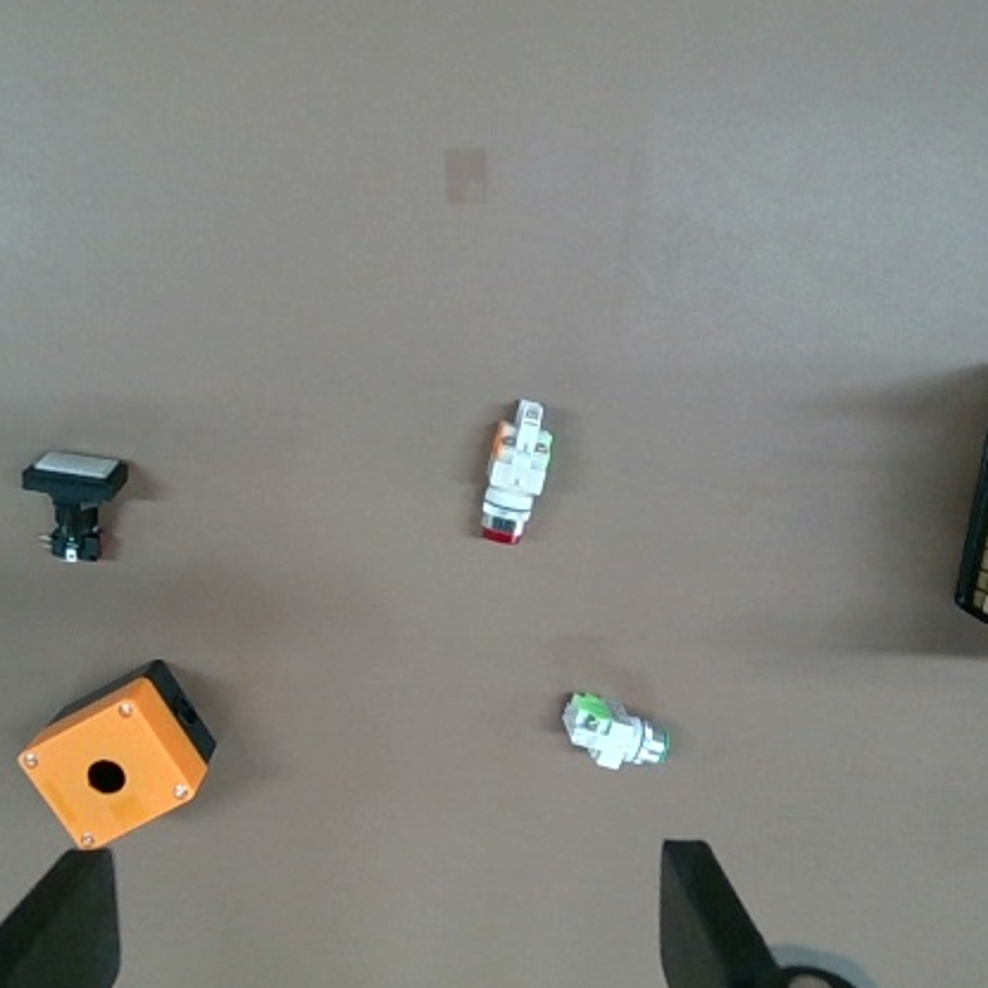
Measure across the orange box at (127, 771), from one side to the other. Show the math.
Physical size: about 7.8 cm
Opposite edges: (88, 697), (151, 817)
Apparent size = sqrt((151 - 88)^2 + (817 - 697)^2) = 136 px
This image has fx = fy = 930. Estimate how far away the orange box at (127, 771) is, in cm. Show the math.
Depth = focal length * physical size / apparent size = 930 * 7.8 / 136 = 53.3 cm
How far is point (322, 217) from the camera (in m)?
0.520
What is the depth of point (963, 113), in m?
0.517
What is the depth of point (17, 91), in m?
0.500
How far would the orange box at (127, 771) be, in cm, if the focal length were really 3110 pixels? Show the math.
Depth = focal length * physical size / apparent size = 3110 * 7.8 / 136 = 178.4 cm
